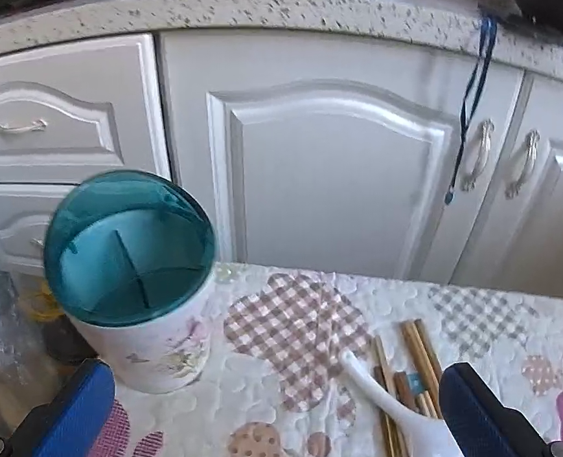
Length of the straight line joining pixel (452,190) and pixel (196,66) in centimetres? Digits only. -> 35.7
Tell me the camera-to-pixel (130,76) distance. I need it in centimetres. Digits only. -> 43.3
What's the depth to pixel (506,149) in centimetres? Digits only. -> 46.2
